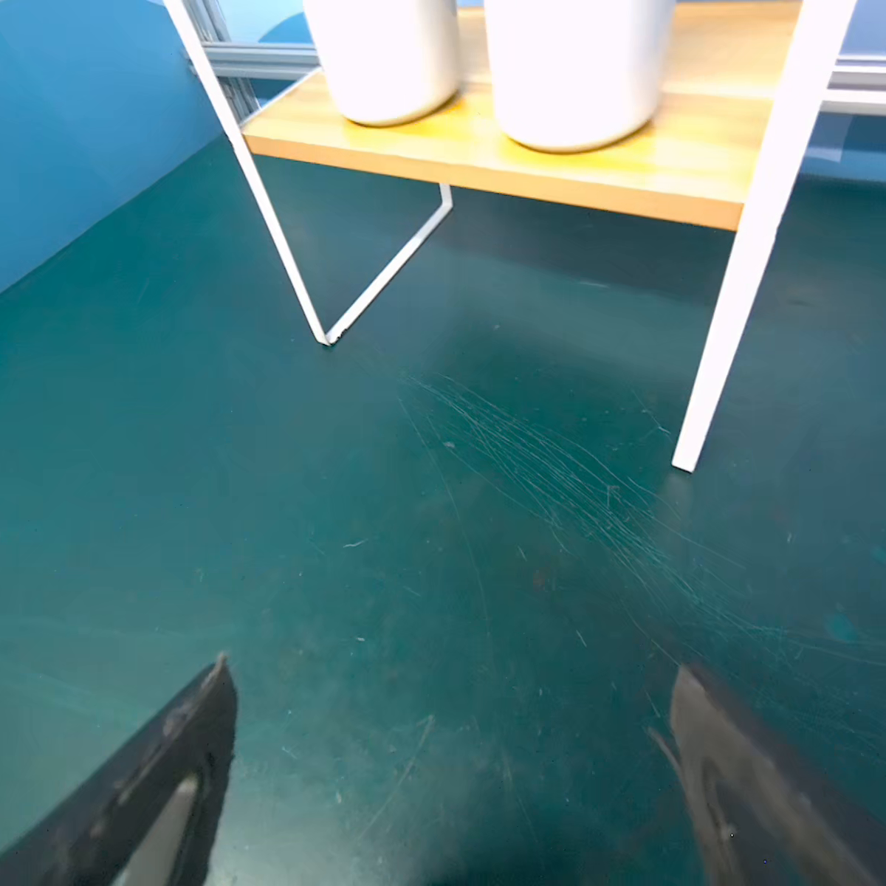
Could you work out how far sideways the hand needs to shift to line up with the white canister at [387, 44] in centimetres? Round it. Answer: left 3 cm
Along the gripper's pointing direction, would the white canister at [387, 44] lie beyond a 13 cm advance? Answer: yes
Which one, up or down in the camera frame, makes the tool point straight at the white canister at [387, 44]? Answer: up
